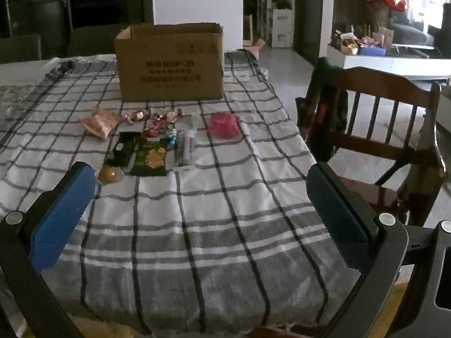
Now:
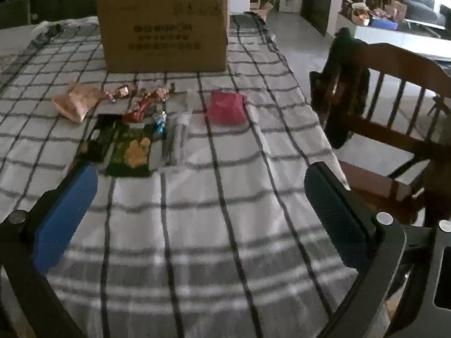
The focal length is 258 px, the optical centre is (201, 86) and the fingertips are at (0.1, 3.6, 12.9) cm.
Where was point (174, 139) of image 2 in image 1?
[184, 148]
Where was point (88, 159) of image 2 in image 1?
[115, 164]
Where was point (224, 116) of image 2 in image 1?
[222, 131]
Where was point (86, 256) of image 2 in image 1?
[118, 232]
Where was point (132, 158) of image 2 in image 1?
[152, 161]
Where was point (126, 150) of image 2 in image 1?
[147, 156]
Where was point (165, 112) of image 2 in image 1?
[175, 129]
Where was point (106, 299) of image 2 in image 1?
[136, 262]
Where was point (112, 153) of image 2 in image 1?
[135, 159]
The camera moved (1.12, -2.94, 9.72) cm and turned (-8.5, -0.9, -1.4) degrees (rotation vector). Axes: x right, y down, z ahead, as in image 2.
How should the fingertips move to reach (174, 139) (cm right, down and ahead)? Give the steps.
Same point in image 1: (184, 148)
Lens distortion: small
Corrected for the turn = (184, 148) rotated by (8.5, 0.9, 1.4) degrees = (187, 108)
Parallax in y = 108 - 139 = -31 px
Pixels from centre = 108 - 86 = 22 px
Depth = (focal length × move down - pixels from centre × move ahead) / parallax = (258 × (-2.94) - 22 × 9.72) / (-31) = (-758.52 - 213.84) / (-31) = -972.36 / (-31) = 31.4 cm
Right of the camera ≈ -3.4 cm
Down from the camera ≈ 6.6 cm
From the fingertips = (right, down, depth) - fingertips = (-3.4, 6.6, 31.4) - (0.1, 3.6, 12.9) = (-3.5, 3.0, 18.5) cm
Between the fingers? no
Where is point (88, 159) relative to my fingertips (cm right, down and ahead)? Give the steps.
Same point in image 1: (115, 164)
Lens distortion: significant, but it mostly cancels in the depth
Corrected for the turn = (115, 164) rotated by (8.5, 0.9, 1.4) degrees = (121, 121)
Parallax in y = 121 - 159 = -38 px
Pixels from centre = 121 - 86 = 35 px
Depth = (focal length × move down - pixels from centre × move ahead) / parallax = (258 × (-2.94) - 35 × 9.72) / (-38) = (-758.52 - 340.2) / (-38) = -1098.72 / (-38) = 28.9 cm
Right of the camera ≈ -14.0 cm
Down from the camera ≈ 9.0 cm
From the fingertips = (right, down, depth) - fingertips = (-14.0, 9.0, 28.9) - (0.1, 3.6, 12.9) = (-14.1, 5.4, 16.0) cm
Between the fingers? no
